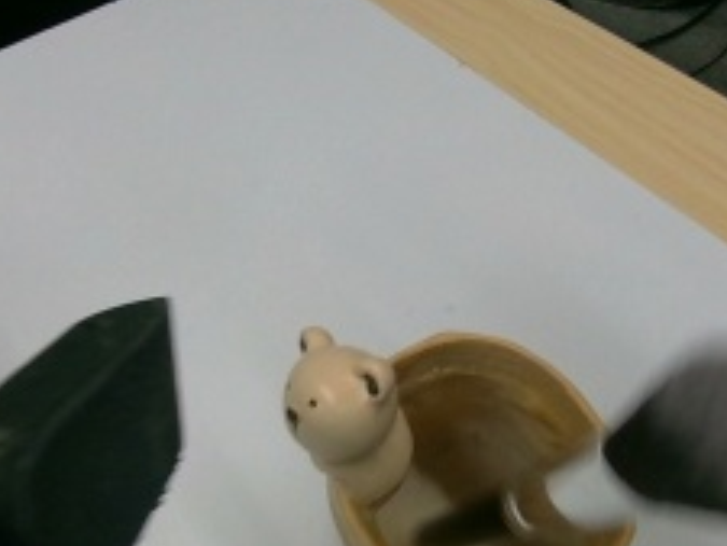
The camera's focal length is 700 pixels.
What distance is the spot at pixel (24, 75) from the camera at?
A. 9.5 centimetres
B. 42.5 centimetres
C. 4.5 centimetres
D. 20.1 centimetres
B
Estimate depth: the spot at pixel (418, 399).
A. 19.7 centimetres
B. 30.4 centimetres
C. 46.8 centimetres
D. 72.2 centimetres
A
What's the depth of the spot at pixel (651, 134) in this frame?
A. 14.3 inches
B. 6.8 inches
A
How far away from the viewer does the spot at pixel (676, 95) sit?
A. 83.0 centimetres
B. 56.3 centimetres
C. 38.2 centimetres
C
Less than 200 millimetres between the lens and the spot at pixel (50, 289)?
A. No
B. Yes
A
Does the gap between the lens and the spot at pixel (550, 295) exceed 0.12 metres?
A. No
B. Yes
B
